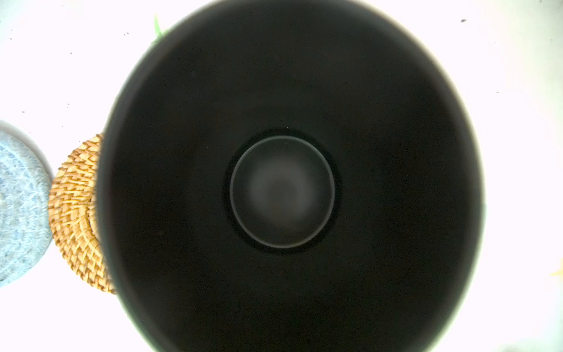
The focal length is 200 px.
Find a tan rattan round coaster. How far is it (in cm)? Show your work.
Pixel: (71, 197)
Opposite edges: (73, 151), (84, 280)
Size in the image = √((84 - 73)² + (280 - 151)²) = 129 px
Physical size ≈ 8.4 cm
Distance = focal length × physical size / size in the image = 200 × 8.4 / 129 = 13.0 cm
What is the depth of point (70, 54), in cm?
14.0
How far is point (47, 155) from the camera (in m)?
0.139
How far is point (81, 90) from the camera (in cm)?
14.0
